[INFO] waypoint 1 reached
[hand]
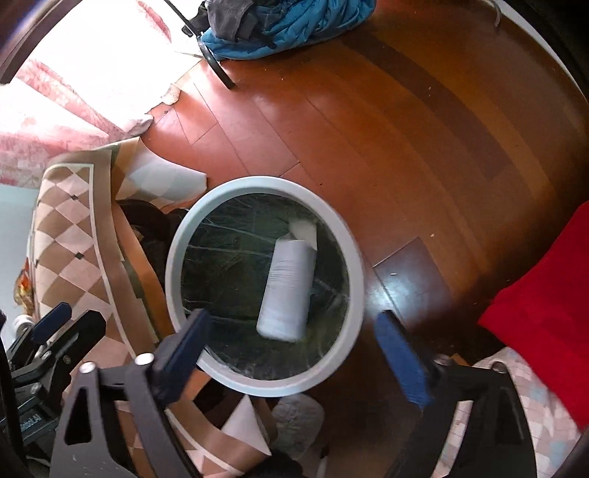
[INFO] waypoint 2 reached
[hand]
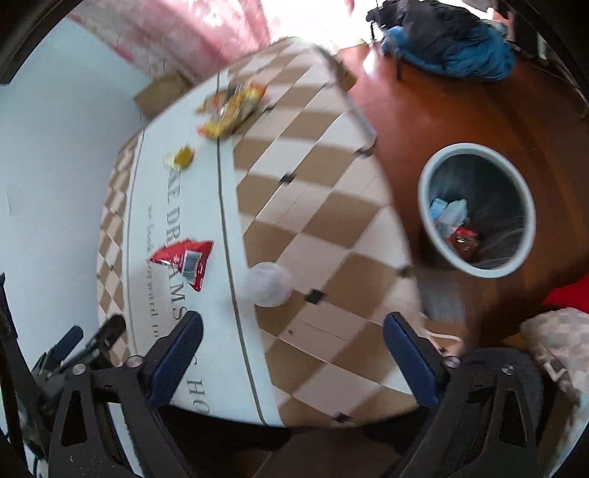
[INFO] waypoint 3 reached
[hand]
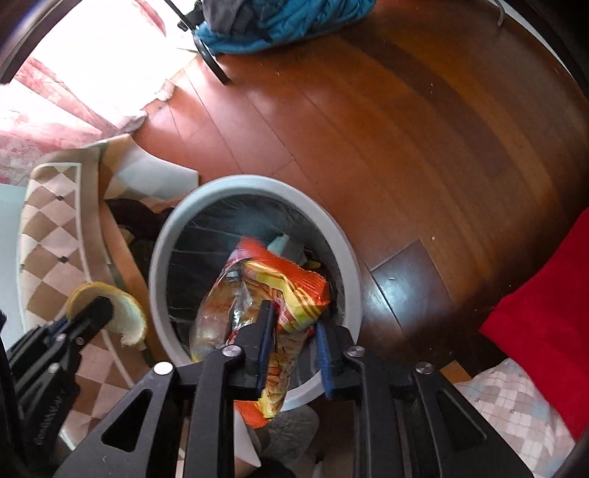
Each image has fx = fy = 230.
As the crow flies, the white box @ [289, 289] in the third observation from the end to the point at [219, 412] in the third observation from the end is 0.273 metres.
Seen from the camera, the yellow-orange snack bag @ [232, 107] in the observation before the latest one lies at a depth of 0.263 metres.
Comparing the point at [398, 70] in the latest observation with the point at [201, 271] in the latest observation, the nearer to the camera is the point at [201, 271] in the latest observation.
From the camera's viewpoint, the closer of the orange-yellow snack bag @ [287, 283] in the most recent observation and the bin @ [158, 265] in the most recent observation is the orange-yellow snack bag.
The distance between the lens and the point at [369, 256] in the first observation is 0.450 metres.
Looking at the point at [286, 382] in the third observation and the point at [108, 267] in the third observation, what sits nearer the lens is the point at [286, 382] in the third observation.
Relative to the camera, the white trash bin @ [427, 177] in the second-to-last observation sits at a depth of 0.329 metres.
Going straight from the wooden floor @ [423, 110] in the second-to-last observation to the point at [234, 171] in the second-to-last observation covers 0.750 metres.
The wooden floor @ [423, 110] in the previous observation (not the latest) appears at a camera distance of 0.602 metres.
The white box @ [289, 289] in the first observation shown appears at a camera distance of 0.232 metres.
